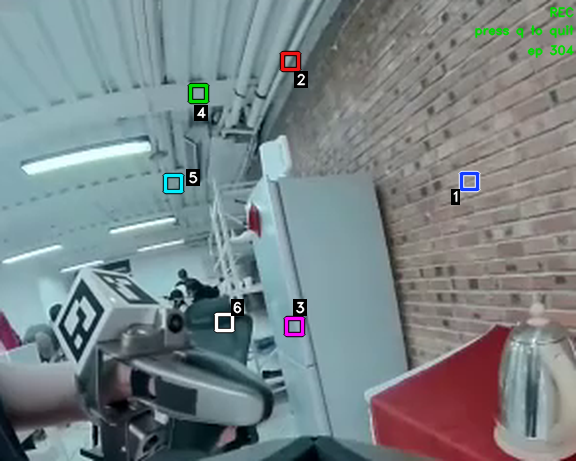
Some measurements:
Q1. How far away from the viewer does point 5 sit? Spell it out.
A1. four hundred sixty-four centimetres

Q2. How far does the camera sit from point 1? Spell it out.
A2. one hundred one centimetres

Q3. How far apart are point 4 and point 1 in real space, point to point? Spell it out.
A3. two hundred forty-three centimetres

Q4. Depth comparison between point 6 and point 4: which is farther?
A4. point 4

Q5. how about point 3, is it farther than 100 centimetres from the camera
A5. yes

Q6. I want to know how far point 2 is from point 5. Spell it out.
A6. three hundred twenty-one centimetres

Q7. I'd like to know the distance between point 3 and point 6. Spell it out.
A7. sixty-three centimetres

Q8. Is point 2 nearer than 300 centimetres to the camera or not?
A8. yes

